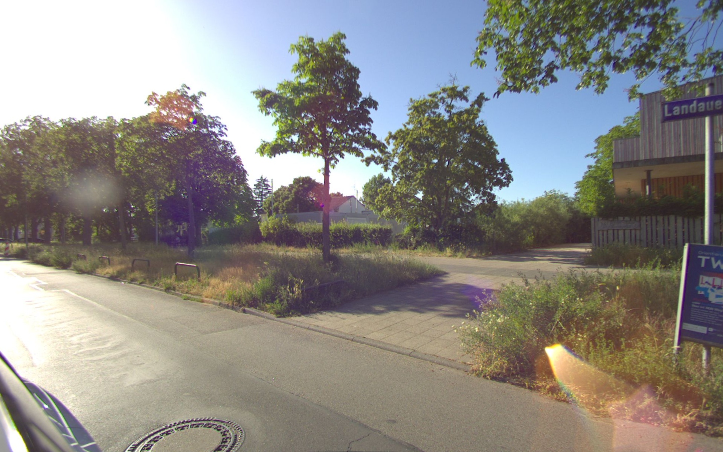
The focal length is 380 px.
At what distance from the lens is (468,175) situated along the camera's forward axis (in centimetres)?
1567

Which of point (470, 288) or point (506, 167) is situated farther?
point (506, 167)

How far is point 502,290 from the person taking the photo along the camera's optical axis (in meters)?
8.45

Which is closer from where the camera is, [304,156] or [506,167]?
[304,156]

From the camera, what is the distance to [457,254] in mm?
16184

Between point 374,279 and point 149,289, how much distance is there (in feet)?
22.1

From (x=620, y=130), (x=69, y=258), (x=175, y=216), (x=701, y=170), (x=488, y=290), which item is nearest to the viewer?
(x=488, y=290)

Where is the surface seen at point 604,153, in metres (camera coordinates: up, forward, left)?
(8.36, 45.23, -29.93)

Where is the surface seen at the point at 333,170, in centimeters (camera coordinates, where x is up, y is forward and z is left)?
(156, 1120, 68)

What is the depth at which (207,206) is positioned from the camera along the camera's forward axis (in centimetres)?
3711

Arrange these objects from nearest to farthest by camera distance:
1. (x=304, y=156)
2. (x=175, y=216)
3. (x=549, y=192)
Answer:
1. (x=304, y=156)
2. (x=549, y=192)
3. (x=175, y=216)

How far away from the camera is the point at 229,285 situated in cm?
961

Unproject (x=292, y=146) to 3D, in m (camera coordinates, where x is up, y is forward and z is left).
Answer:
(1.89, 9.38, 1.59)

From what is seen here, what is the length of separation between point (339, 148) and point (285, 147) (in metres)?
1.56

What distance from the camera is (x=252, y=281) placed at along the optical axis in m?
9.38

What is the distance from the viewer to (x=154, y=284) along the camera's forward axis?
11.0m

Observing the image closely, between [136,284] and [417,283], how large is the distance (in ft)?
29.0

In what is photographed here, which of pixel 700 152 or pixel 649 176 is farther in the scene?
pixel 700 152

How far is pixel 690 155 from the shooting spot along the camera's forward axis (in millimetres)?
13739

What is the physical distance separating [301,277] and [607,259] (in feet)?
32.4

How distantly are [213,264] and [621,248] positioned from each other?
14.4 meters

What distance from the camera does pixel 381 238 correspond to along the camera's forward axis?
20347 mm

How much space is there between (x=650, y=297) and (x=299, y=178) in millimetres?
48981
